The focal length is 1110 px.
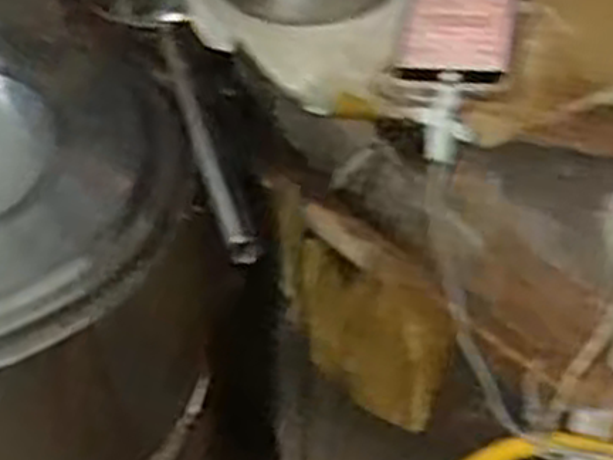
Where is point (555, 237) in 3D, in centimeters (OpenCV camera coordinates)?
(20.2, 0.8, 93.1)

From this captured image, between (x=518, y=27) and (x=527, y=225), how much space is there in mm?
203

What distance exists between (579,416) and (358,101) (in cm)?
33.5

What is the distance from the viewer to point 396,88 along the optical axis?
76.1 centimetres

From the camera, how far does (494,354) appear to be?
91.0 centimetres

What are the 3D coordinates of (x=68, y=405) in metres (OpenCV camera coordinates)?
(-0.280, 0.206, 1.283)

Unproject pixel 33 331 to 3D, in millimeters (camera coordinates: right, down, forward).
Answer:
(-227, 84, 908)

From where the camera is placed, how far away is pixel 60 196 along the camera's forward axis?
1165mm

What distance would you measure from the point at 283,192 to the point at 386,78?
0.314 metres

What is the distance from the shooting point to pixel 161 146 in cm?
115.3

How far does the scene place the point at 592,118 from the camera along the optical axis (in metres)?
0.740

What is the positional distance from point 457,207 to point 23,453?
56.8 cm

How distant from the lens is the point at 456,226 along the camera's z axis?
40.28 inches

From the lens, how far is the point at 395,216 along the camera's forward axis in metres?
1.184

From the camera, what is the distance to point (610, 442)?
90.9 cm

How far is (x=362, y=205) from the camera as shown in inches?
47.40
